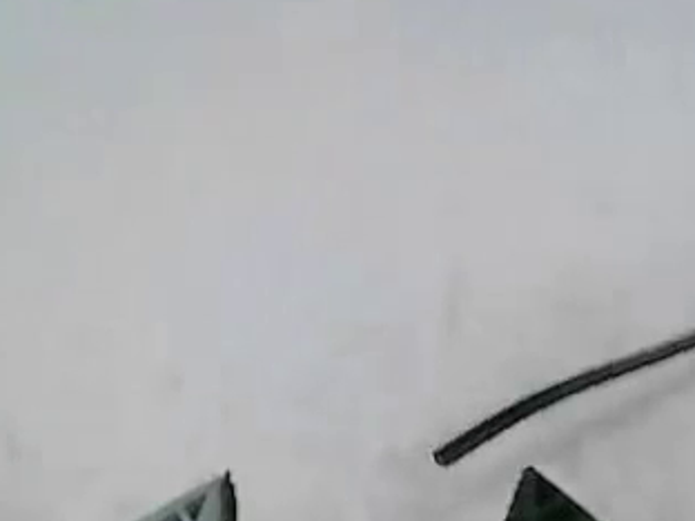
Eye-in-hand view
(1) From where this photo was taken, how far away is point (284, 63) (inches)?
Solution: Point (284, 63) sits about 9.5 in away.
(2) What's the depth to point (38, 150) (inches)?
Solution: The depth is 9.4 in.
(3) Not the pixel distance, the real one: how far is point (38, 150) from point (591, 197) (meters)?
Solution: It's about 0.127 m.
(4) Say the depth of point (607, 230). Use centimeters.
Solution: It's about 20.6 cm away.
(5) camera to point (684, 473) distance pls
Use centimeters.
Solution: Looks like 17.7 cm.
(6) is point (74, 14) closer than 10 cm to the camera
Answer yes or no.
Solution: no
